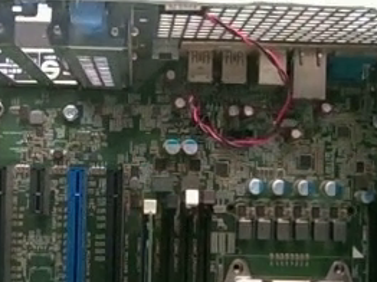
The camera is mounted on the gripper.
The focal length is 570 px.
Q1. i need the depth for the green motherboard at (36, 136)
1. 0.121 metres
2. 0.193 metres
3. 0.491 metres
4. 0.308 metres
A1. 4

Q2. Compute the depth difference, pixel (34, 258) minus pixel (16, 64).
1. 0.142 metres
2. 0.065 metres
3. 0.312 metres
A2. 2

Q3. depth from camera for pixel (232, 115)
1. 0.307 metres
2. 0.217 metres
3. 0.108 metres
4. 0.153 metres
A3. 1

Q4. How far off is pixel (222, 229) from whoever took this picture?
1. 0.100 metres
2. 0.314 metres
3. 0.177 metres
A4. 2

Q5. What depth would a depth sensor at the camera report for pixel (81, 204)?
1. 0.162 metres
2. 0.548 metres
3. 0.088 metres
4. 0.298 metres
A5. 4

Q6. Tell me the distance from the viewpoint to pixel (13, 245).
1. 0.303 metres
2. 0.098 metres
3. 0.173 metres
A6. 1

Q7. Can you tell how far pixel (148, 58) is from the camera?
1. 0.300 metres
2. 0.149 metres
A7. 1

